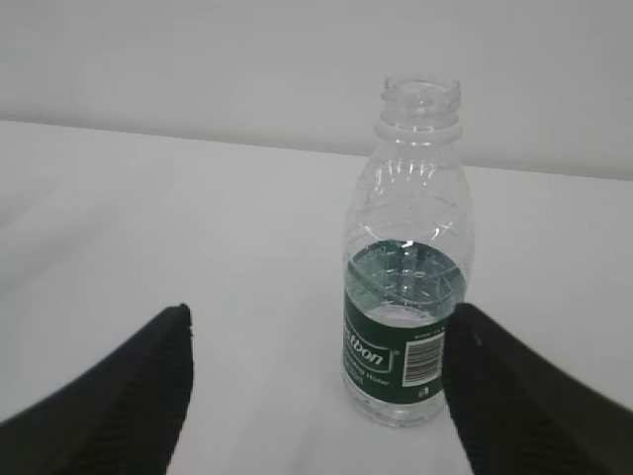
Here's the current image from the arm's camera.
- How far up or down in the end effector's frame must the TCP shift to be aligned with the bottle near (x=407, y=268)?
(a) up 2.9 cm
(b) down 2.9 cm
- b
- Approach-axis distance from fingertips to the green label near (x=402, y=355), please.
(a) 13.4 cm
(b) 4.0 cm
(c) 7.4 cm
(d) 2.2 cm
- c
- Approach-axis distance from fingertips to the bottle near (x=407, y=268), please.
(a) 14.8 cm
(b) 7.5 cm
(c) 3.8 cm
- b
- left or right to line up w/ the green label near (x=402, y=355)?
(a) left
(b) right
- b
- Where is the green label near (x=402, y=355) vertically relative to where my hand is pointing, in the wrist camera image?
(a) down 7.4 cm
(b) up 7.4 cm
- a
